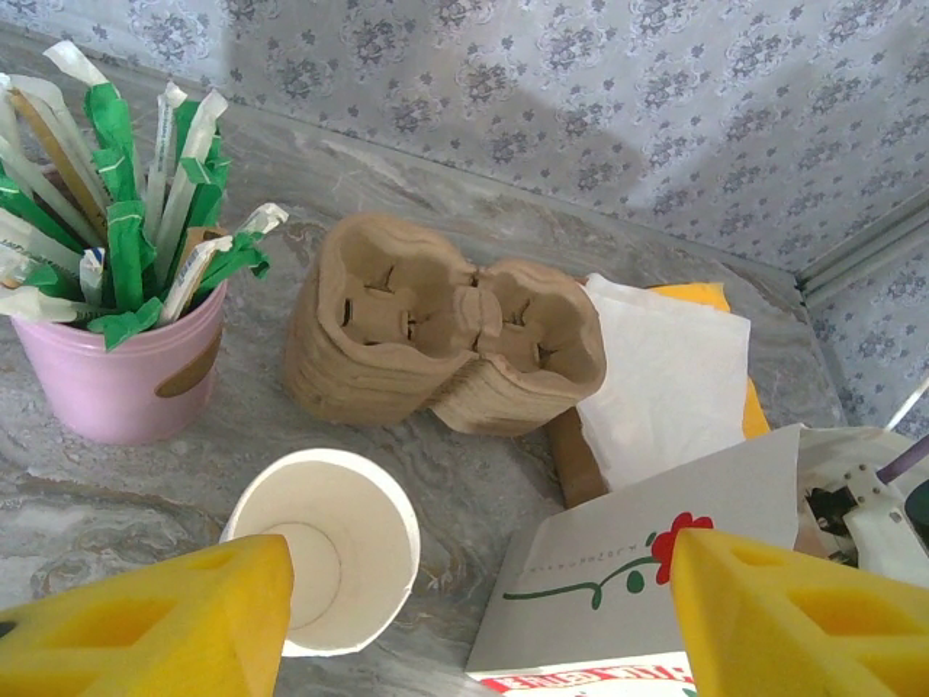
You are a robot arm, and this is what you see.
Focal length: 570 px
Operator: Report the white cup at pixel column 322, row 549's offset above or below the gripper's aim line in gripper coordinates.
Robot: Down: 19.2 centimeters
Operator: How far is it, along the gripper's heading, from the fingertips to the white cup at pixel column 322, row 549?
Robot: About 19.4 centimeters
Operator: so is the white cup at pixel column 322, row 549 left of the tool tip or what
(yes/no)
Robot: Yes
